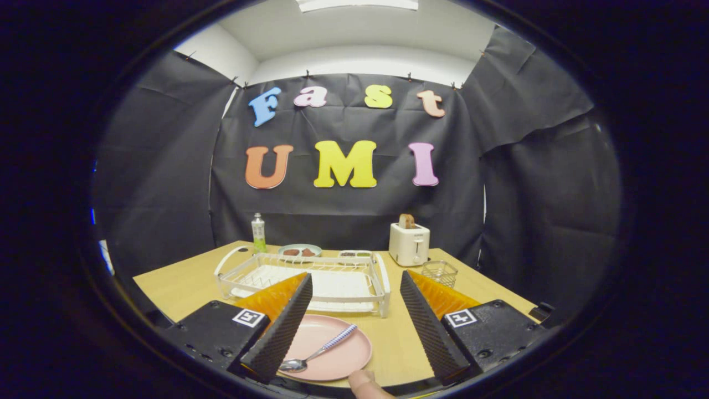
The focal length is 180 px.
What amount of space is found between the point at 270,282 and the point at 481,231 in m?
1.177

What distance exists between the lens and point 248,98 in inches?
35.44

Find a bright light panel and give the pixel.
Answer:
(355,0)

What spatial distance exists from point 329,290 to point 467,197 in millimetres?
980

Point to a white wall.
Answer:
(355, 64)

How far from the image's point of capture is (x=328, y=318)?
284 mm

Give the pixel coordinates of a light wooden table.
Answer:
(183,288)

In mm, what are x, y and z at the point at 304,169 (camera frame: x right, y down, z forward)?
(-308, -220, 951)

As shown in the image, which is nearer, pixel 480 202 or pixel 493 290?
pixel 493 290

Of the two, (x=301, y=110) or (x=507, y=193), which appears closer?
(x=507, y=193)

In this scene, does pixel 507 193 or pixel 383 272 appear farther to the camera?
pixel 507 193

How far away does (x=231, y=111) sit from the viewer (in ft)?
2.825

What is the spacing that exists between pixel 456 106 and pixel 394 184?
889mm

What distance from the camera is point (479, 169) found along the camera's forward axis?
0.955 meters

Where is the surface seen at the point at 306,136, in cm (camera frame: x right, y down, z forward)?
(-31.4, -46.0, 95.8)

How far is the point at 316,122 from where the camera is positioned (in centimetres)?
96.2

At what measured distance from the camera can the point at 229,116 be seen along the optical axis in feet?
2.820

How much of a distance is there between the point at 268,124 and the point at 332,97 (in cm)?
46.8

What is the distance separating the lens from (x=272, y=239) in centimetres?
91.0

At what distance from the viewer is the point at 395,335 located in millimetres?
249
